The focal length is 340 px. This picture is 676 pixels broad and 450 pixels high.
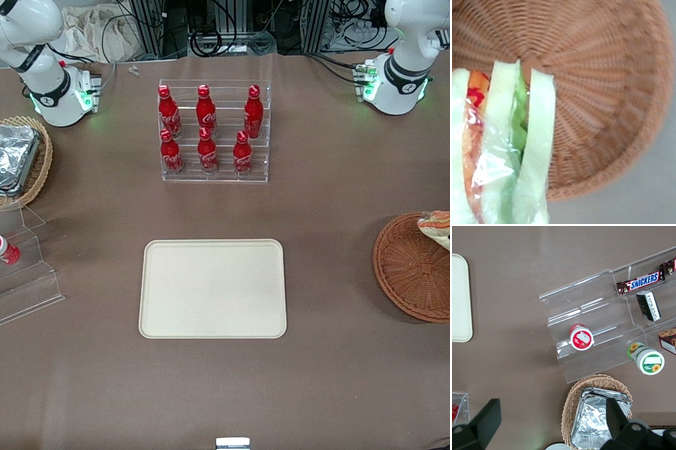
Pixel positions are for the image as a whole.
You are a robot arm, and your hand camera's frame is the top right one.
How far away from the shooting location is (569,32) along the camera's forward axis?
0.368m

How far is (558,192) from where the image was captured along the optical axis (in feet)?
1.265

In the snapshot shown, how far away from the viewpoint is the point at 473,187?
0.429 feet

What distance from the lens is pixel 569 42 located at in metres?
0.371

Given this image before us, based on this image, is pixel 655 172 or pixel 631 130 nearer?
pixel 631 130

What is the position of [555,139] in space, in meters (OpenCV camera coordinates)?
(-0.011, 0.033, 0.409)

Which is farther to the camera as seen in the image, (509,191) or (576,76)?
(576,76)

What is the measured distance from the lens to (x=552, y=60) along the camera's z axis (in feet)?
1.243

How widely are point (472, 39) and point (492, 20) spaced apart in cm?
3.2

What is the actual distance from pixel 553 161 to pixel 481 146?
27.8 cm

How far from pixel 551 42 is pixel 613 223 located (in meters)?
0.253

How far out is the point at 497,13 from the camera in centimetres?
36.6

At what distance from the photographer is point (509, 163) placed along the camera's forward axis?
13.6 centimetres

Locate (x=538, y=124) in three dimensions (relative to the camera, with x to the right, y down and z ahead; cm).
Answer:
(-1.1, 0.5, 14.5)

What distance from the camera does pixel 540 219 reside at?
0.467ft

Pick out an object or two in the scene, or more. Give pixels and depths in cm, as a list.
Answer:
- sandwich (497, 154): 13.6 cm
- basket (593, 16): 35.9 cm

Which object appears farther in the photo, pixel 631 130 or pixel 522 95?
pixel 631 130

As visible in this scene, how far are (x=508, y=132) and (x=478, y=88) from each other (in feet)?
0.089
